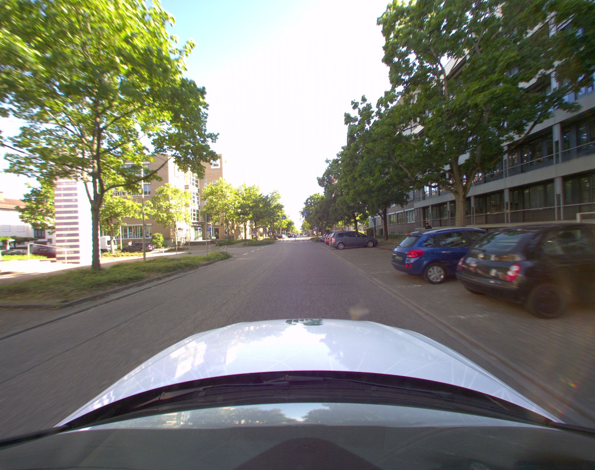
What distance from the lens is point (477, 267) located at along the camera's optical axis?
176 inches

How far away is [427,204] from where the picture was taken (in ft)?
101

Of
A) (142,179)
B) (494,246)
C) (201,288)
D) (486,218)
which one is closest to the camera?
(494,246)

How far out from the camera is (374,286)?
6518mm

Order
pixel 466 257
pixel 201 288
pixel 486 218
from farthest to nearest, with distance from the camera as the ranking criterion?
pixel 486 218
pixel 201 288
pixel 466 257

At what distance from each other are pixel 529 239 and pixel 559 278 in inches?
27.6

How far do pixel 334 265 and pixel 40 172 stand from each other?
40.5ft

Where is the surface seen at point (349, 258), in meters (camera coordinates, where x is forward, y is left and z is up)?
(13.54, -3.13, -1.37)

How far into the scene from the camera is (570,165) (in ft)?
46.4

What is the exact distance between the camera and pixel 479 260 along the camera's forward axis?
444cm

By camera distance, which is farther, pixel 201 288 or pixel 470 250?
pixel 201 288

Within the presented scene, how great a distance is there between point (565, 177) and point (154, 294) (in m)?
25.1

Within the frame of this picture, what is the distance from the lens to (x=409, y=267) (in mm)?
6371

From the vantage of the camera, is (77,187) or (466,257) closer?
(466,257)

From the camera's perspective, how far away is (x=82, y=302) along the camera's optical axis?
5863mm

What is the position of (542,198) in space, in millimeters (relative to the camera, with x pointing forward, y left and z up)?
(17140, -18856, 2780)

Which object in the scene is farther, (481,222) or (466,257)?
(481,222)

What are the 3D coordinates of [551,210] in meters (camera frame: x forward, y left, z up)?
(16.49, -18.88, 1.80)

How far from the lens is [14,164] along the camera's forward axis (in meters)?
8.56

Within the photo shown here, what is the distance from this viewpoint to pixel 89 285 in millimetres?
7026

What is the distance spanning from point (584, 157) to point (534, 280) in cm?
1753

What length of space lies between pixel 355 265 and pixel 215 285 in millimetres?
6195

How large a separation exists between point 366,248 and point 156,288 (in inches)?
634
